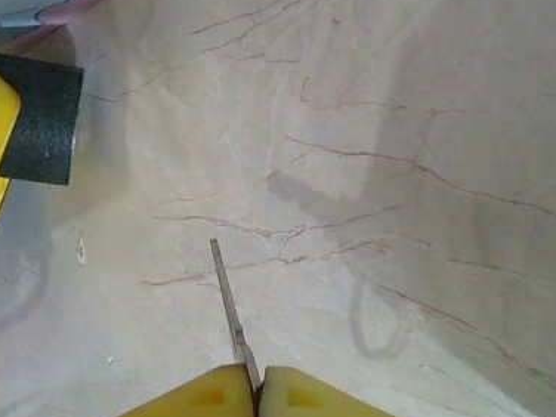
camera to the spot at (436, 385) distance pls 4.1 inches
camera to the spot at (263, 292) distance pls 5.1 inches
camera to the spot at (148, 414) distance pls 3.0 inches
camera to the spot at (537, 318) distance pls 3.5 inches
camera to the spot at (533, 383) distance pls 3.7 inches
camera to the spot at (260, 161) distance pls 4.7 inches
